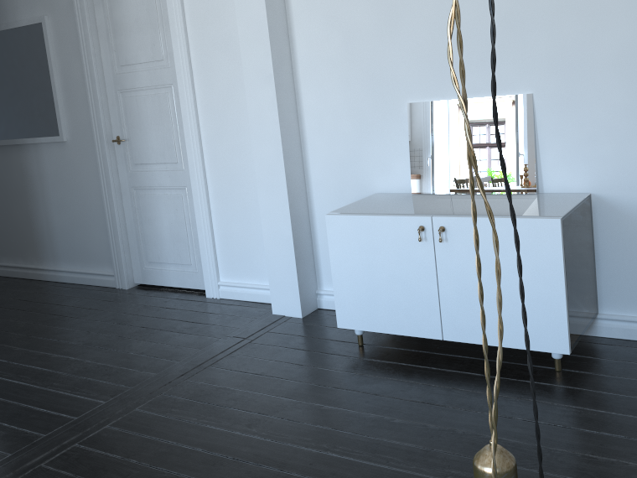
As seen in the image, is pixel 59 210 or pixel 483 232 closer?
pixel 483 232

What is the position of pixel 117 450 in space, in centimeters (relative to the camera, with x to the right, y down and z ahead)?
(-84, 88, 317)

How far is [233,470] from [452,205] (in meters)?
4.85

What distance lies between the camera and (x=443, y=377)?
3504 millimetres

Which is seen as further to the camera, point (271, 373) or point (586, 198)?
point (586, 198)

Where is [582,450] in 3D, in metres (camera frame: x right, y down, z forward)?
(0.96, 0.77, 2.77)

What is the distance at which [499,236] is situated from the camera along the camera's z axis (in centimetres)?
333

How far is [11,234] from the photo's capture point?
249 inches

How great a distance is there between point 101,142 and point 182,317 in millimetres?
1523

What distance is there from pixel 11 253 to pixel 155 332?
249 cm

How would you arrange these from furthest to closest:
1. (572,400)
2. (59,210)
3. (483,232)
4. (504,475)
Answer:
(59,210) → (483,232) → (572,400) → (504,475)

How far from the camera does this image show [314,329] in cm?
432

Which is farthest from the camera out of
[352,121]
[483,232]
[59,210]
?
[59,210]

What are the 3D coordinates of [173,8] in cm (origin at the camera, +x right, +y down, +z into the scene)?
(-95, -151, 473)

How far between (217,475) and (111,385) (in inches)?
46.7

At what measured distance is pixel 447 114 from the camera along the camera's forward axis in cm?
390

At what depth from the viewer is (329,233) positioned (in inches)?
151

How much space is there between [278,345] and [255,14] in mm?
1889

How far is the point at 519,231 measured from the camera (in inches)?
129

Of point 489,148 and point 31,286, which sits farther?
point 31,286

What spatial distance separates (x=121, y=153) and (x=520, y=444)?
367 centimetres

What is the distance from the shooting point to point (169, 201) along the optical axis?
17.3ft

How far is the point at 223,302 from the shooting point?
5.04 metres
